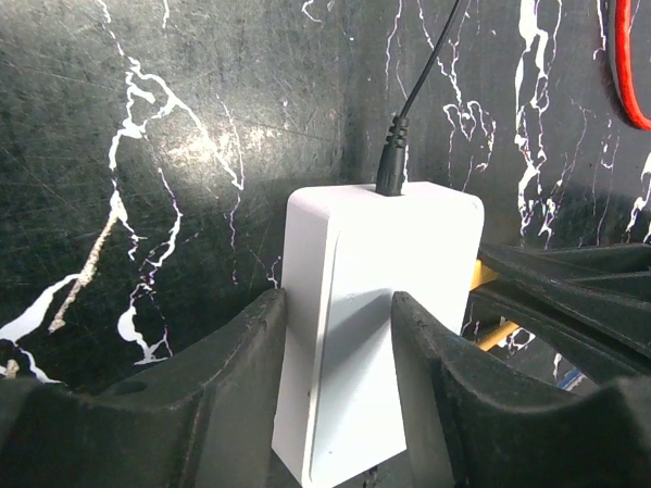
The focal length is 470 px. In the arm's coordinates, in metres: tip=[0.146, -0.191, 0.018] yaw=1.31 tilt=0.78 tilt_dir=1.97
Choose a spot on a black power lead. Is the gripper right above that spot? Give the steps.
Black power lead: at (388, 184)
Going straight down, the gripper lands at: (336, 299)
Offset right in the image ~ 0.018 m
Offset up in the image ~ 0.035 m
Image right, in the arm's axes = (cos(yaw), sin(yaw)) = (cos(1.31), sin(1.31)) = (0.258, 0.966)
Image up, in the arm's axes = (-sin(yaw), cos(yaw)) = (-0.966, 0.258)
Move = offset right * image right + offset up * image up = 0.018 * (0.258, 0.966) + 0.035 * (-0.966, 0.258) = (-0.029, 0.026) m
New position = tip + move = (0.146, -0.191) + (-0.029, 0.026) = (0.117, -0.165) m
Length of the move = sqrt((-0.029)**2 + 0.026**2) = 0.039 m
Lined up (within 0.02 m)? 0.039 >= 0.02, so no
